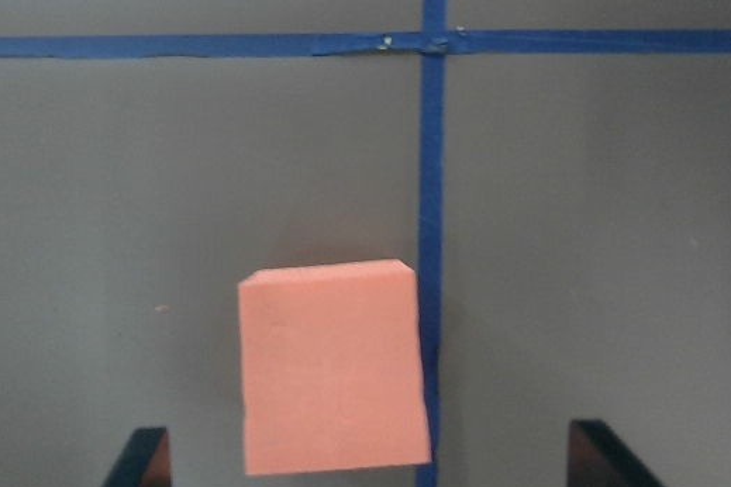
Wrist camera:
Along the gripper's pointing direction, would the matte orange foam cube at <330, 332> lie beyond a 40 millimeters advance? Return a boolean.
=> True
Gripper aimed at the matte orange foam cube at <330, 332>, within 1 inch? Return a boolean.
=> True
